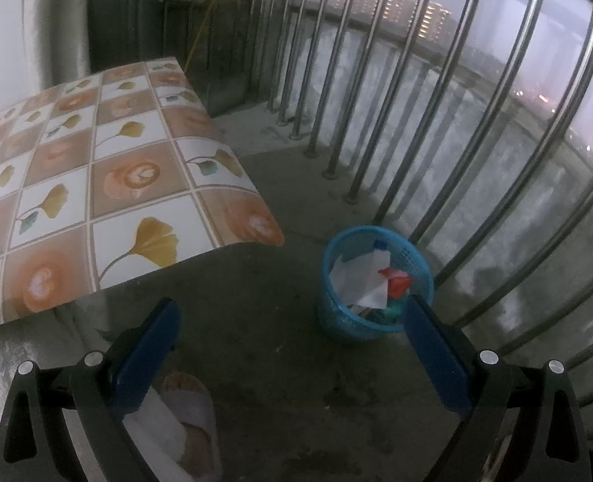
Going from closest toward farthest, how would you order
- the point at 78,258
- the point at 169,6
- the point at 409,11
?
the point at 78,258, the point at 409,11, the point at 169,6

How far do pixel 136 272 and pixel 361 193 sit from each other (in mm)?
907

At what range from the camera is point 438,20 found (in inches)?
17.63

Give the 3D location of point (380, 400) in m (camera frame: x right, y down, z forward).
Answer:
(0.192, 0.366, 0.535)

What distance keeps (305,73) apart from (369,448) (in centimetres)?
125.4

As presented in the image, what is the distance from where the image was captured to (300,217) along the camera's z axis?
857mm

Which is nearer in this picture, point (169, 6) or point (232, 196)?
point (232, 196)

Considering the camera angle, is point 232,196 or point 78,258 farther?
point 232,196

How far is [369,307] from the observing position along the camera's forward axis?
0.531m

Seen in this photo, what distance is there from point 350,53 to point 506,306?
95.7 cm

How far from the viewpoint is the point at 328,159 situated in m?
1.086

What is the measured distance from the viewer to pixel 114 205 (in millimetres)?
209

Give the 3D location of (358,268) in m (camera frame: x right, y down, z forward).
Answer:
(0.133, 0.061, 0.586)

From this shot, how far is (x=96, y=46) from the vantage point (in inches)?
22.90

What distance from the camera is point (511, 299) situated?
574 mm

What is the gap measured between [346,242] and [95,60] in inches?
40.02

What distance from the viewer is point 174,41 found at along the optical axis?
1.085 meters
